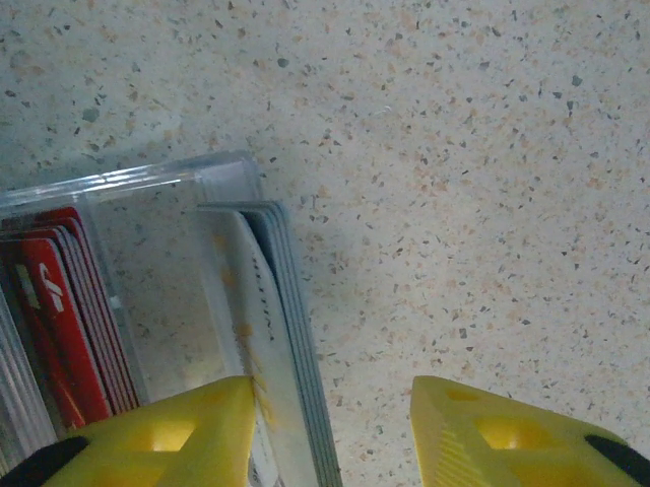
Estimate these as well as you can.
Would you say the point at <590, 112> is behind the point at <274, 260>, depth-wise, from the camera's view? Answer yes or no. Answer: Yes
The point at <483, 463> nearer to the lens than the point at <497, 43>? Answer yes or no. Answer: Yes
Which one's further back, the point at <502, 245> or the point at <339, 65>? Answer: The point at <502, 245>
